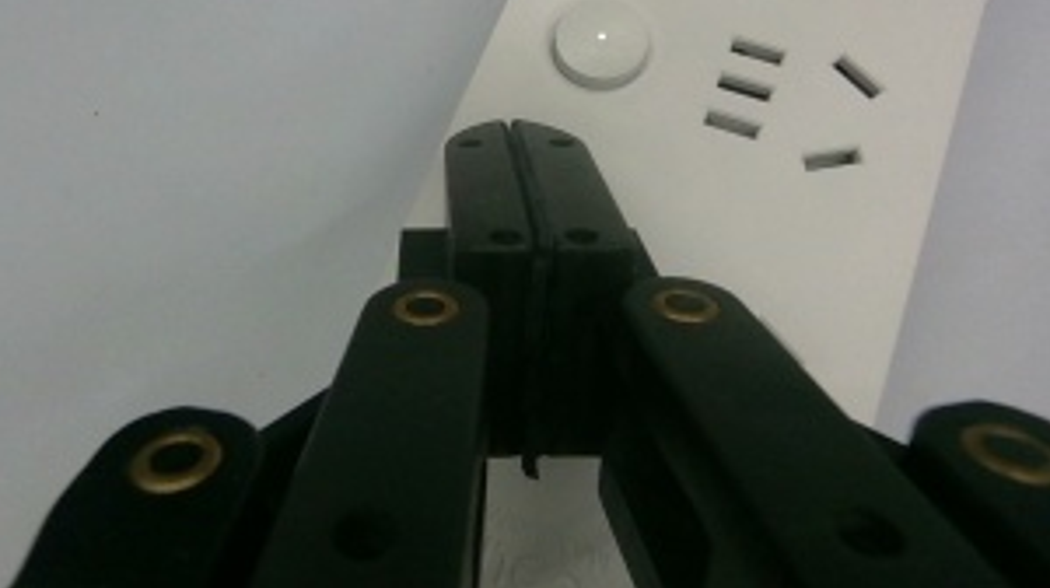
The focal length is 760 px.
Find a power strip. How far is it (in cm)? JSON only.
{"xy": [736, 33], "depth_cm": 12.0}
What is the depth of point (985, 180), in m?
0.14
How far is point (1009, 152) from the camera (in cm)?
13.8
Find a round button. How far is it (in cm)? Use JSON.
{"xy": [600, 40], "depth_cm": 12.1}
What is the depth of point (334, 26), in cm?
16.7
